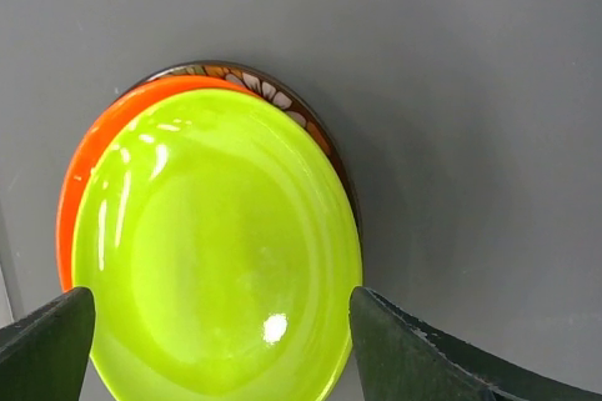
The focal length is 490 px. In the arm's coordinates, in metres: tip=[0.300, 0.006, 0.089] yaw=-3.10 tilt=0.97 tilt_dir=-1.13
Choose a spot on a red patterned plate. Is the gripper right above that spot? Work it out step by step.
Red patterned plate: pixel (265, 80)
Going straight down, the gripper lands at: (287, 281)
Error right in the image ≈ -0.012 m
Error up in the image ≈ 0.082 m
Image right, in the arm's axes = (cos(yaw), sin(yaw)) = (cos(-3.10), sin(-3.10)) = (-0.999, -0.042)
Image up, in the arm's axes = (-sin(yaw), cos(yaw)) = (0.042, -0.999)
Move = error right × image right + error up × image up = -0.012 × (-0.999, -0.042) + 0.082 × (0.042, -0.999) = (0.015, -0.081) m
New position = tip + move = (0.300, 0.006) + (0.015, -0.081) = (0.315, -0.075) m
Distance to move = √(0.015² + (-0.081)²) = 0.082 m
Lined up (within 0.02 m)? 0.082 ≥ 0.02, so no
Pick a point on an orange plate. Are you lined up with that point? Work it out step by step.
Orange plate: pixel (70, 200)
Going straight down, the gripper lands at: (287, 281)
Error right in the image ≈ -0.119 m
Error up in the image ≈ 0.035 m
Image right, in the arm's axes = (cos(yaw), sin(yaw)) = (cos(-3.10), sin(-3.10)) = (-0.999, -0.042)
Image up, in the arm's axes = (-sin(yaw), cos(yaw)) = (0.042, -0.999)
Move = error right × image right + error up × image up = -0.119 × (-0.999, -0.042) + 0.035 × (0.042, -0.999) = (0.120, -0.030) m
New position = tip + move = (0.300, 0.006) + (0.120, -0.030) = (0.420, -0.024) m
Distance to move = √(0.120² + (-0.030)²) = 0.124 m
Lined up (within 0.02 m)? 0.124 ≥ 0.02, so no
